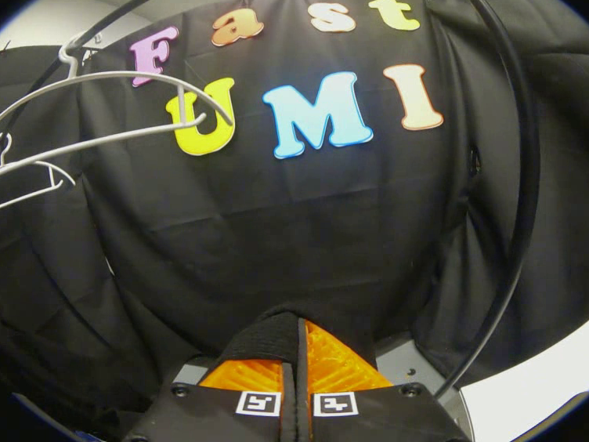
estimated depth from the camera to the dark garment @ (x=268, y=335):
11.6 cm
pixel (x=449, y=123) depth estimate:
75.8 cm
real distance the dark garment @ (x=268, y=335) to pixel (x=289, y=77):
94.6 cm
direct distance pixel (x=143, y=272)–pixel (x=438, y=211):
127.1 cm
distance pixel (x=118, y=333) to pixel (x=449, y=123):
169.2 cm
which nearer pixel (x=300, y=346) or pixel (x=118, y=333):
Pixel (x=300, y=346)
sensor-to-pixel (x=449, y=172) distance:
81.1 cm
